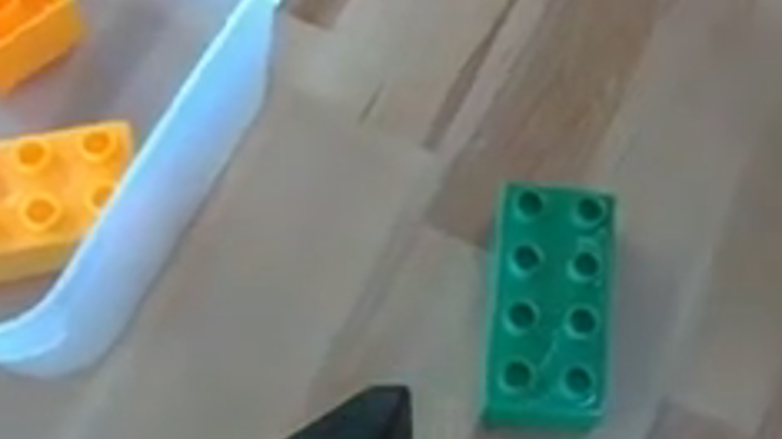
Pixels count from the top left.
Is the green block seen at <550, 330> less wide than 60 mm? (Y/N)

Y

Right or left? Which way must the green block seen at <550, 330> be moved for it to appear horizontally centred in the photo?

left

